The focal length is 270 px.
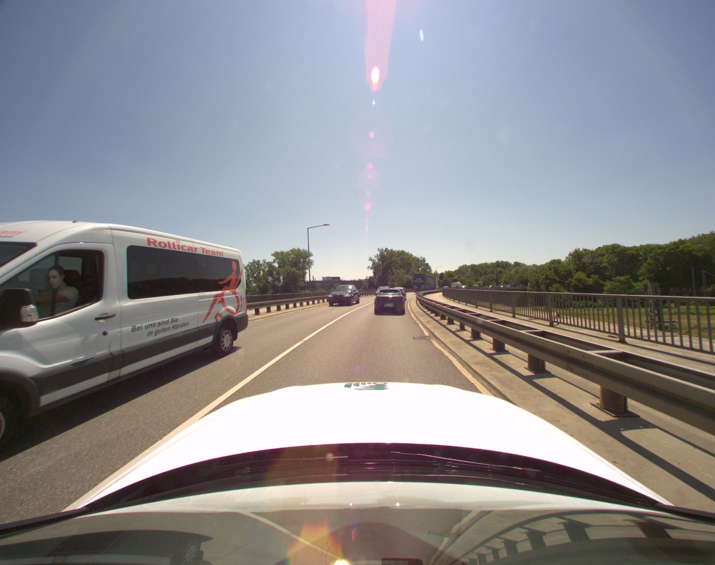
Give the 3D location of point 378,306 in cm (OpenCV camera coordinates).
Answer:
(83, 132, 1419)

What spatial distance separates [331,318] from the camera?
500 inches

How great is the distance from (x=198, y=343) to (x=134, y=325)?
1.42 metres

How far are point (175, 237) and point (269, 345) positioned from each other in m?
3.41

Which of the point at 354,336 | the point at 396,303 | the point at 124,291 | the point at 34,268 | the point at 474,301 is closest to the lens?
the point at 34,268

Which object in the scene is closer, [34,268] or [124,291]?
[34,268]

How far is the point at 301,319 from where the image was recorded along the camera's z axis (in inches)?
500

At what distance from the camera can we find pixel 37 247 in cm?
333

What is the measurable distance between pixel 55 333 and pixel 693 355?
9.12 meters

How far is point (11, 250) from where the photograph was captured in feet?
11.0

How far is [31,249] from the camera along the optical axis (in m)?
3.24

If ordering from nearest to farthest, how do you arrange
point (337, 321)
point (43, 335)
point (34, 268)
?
1. point (43, 335)
2. point (34, 268)
3. point (337, 321)

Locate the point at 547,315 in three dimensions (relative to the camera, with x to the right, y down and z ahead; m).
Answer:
(5.67, 1.06, 8.21)

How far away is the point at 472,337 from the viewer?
6826 millimetres

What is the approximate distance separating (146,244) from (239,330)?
300 cm

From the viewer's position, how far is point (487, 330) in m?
5.26

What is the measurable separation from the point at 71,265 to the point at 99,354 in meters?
1.13

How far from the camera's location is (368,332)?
8.87 metres

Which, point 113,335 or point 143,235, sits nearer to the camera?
point 113,335

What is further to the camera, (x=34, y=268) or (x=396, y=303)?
(x=396, y=303)

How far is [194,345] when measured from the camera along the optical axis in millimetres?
4887

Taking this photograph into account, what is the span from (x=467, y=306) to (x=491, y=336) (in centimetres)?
1216

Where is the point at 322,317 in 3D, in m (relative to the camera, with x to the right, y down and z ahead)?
(-1.99, 1.83, 13.38)
